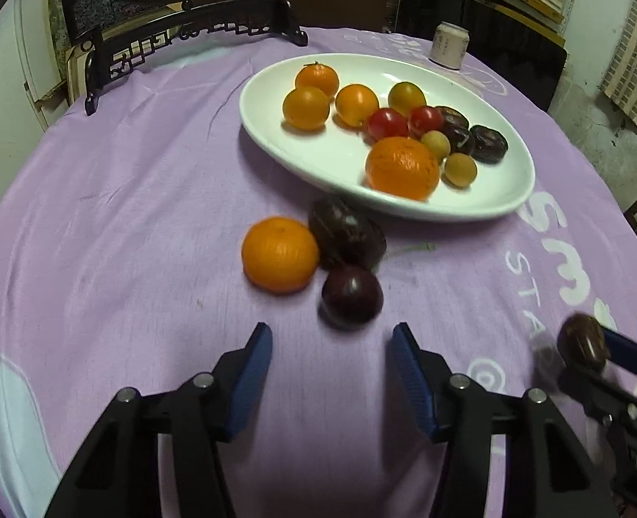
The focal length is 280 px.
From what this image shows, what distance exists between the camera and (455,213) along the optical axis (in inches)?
5.10

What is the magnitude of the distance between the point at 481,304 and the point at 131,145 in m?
0.306

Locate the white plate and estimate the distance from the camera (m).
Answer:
[286, 138], 0.192 m

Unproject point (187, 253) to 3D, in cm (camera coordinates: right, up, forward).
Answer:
(-7.5, 0.3, 14.5)

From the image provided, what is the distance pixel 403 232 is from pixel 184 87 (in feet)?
1.051

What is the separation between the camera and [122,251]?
0.141 meters

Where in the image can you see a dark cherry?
(352, 297)

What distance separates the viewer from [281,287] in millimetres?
125

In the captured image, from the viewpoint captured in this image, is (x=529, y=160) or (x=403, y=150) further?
(x=529, y=160)

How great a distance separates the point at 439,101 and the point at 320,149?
177 millimetres

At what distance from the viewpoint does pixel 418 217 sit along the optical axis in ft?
0.461

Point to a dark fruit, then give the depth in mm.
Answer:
(345, 232), 122 mm

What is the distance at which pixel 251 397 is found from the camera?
0.086m

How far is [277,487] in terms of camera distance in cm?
8.7

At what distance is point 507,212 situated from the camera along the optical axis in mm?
137

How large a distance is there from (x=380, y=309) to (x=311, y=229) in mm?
49

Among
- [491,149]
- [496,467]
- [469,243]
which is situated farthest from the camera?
[491,149]

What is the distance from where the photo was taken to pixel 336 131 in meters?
0.205

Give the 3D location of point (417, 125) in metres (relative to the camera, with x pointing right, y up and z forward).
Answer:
(0.080, 0.109, 0.196)

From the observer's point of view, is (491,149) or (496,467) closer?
(496,467)
